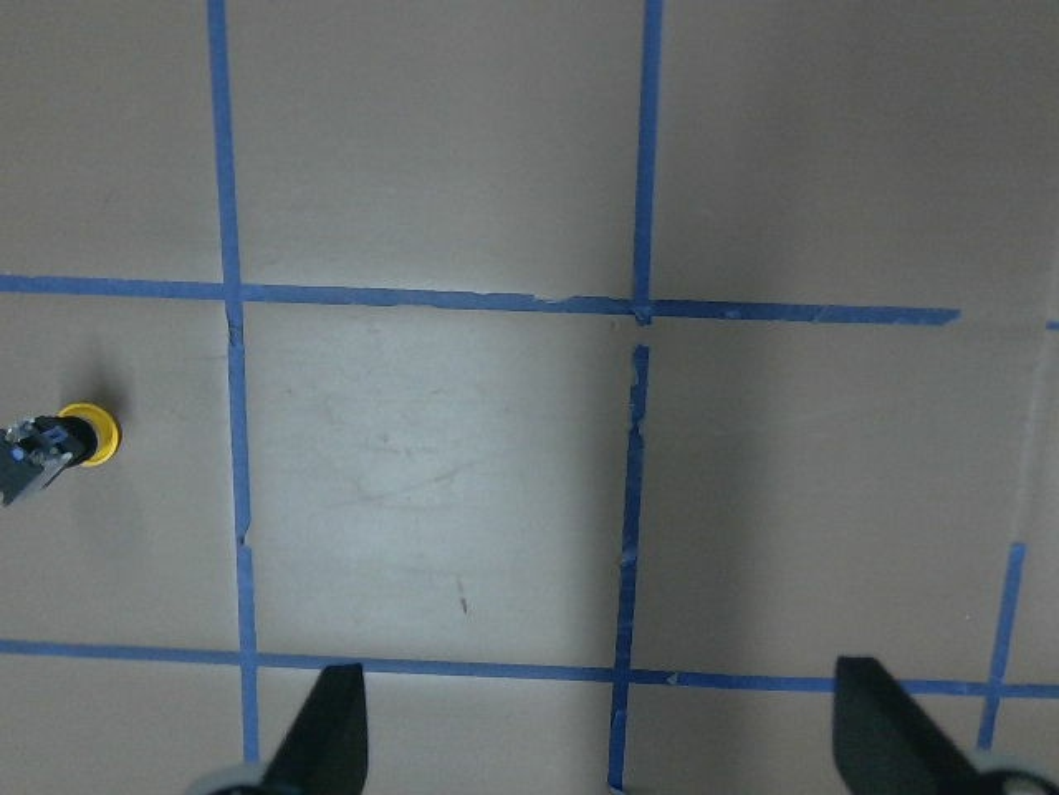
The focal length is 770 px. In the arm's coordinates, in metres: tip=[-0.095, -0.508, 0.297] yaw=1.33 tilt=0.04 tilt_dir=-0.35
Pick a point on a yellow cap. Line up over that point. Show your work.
Yellow cap: pixel (108, 434)
Where the gripper would land: (560, 417)
Error right in the picture ≈ -0.271 m
Error up in the picture ≈ -0.004 m
Picture right, in the arm's axes = (cos(yaw), sin(yaw)) = (cos(1.33), sin(1.33)) = (0.238, 0.971)
Picture up, in the arm's axes = (-sin(yaw), cos(yaw)) = (-0.971, 0.238)
Move = error right × picture right + error up × picture up = -0.271 × (0.238, 0.971) + (-0.004) × (-0.971, 0.238) = (-0.061, -0.264) m
Target = tip + move = (-0.095, -0.508) + (-0.061, -0.264) = (-0.156, -0.772) m
Length of the move = √((-0.061)² + (-0.264)²) = 0.271 m
Lined up to begin with (within 0.02 m)? 0.271 ≥ 0.02, so no
